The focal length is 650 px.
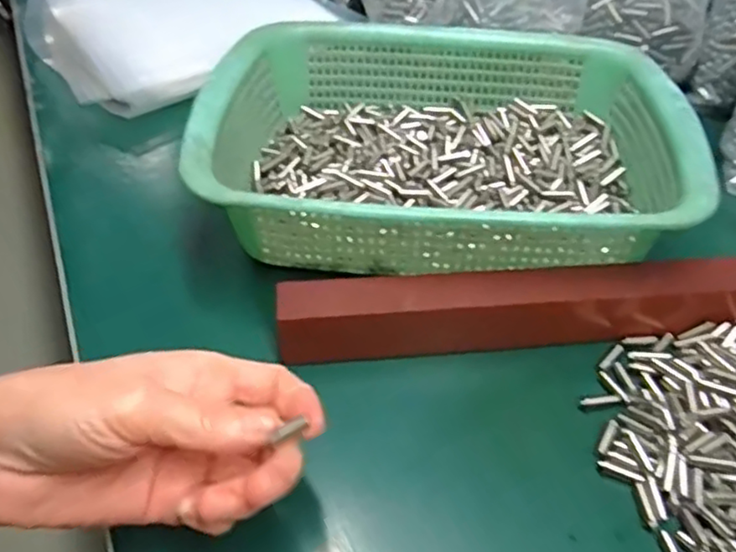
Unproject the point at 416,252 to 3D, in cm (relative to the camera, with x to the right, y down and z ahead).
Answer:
(2.7, -1.3, 36.9)

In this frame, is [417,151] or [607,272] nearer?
[607,272]

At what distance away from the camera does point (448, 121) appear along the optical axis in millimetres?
500

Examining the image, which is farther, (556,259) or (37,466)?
(556,259)

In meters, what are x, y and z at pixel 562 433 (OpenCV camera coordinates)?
(0.097, 0.079, 0.324)

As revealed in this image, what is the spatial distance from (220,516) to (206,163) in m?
0.197

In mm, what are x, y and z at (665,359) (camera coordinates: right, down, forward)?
(162, 46, 350)

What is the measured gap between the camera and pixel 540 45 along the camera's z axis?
0.472 metres

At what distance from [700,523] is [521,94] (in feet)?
1.069

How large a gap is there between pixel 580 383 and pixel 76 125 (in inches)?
16.33

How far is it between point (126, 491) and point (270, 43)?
336 mm

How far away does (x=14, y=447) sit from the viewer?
22.9 centimetres

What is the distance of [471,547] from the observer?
0.290 metres

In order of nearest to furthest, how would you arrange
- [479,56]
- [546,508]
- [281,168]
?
[546,508] < [281,168] < [479,56]

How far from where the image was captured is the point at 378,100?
0.511 metres

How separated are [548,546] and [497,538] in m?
0.022

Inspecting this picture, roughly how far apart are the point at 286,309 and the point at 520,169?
20.8cm

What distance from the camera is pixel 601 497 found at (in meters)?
0.302

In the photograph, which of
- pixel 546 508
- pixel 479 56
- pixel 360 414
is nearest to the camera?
pixel 546 508

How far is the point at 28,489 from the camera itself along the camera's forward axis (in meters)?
0.237

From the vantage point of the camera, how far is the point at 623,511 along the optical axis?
0.297m

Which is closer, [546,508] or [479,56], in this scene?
[546,508]

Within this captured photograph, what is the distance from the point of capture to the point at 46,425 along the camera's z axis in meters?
0.224
